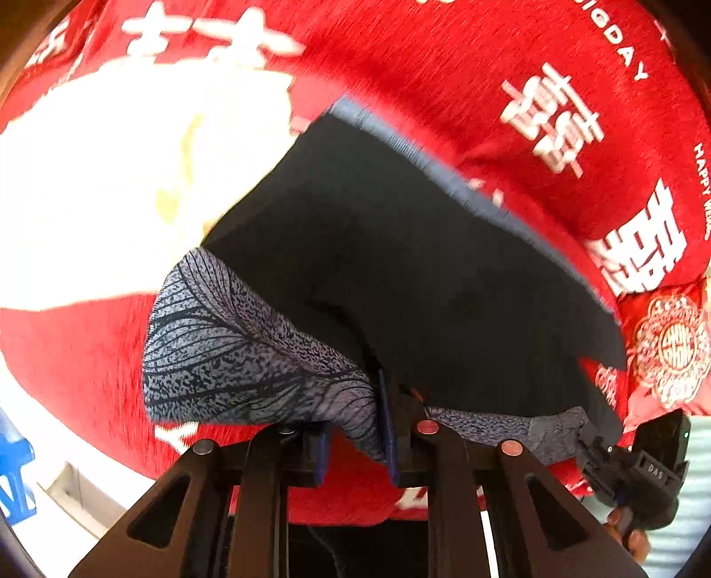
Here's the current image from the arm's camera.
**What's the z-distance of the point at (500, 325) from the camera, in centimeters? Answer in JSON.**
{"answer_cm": 25}

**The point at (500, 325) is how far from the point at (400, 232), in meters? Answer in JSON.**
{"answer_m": 0.14}

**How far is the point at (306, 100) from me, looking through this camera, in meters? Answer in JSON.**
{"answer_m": 0.24}

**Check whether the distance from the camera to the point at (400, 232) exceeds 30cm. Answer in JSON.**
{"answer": false}

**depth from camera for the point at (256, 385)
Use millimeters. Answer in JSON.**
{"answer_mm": 81}

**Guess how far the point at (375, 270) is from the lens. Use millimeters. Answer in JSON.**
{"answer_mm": 192}

